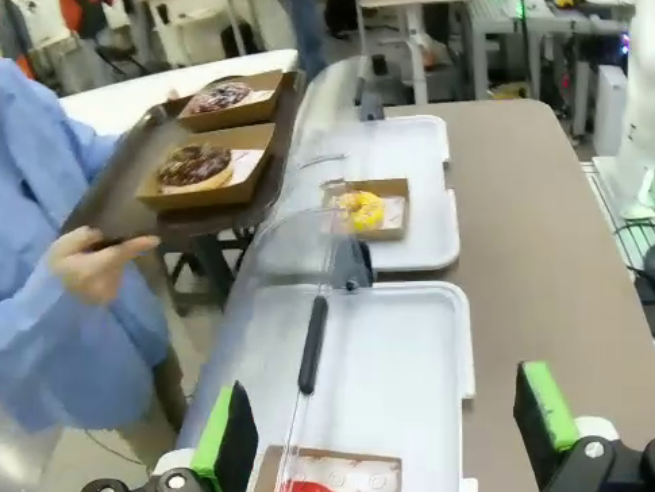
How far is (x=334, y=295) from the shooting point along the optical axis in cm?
67.6

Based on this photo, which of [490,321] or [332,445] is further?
[490,321]

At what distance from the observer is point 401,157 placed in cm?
92.4

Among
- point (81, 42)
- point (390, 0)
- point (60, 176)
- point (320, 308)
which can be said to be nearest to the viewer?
point (320, 308)

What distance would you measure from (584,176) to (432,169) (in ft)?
0.927

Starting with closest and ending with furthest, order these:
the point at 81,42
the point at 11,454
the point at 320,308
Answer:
the point at 320,308 < the point at 11,454 < the point at 81,42

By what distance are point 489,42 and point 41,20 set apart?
156.26 inches

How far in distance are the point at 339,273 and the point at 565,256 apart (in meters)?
0.339

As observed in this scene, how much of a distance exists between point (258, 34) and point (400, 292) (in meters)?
3.420

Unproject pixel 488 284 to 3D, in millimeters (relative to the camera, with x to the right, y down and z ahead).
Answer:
(225, 54, 660)

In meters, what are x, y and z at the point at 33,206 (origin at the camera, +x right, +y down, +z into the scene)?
(-0.369, -0.049, 0.536)

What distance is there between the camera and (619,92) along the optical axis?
189.2cm

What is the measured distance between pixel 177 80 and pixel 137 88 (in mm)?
184

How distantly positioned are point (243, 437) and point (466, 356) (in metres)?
0.460

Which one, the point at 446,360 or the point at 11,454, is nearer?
the point at 446,360

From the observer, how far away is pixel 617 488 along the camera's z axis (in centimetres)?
8.7

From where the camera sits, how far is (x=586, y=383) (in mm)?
511

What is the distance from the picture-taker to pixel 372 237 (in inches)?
29.45

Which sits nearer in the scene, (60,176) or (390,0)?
(60,176)

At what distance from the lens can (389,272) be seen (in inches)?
27.47

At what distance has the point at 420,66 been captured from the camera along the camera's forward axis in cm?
215.9

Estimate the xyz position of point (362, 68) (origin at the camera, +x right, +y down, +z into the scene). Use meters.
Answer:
(0.061, -0.313, 0.824)

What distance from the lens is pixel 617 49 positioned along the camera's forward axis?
6.526 feet
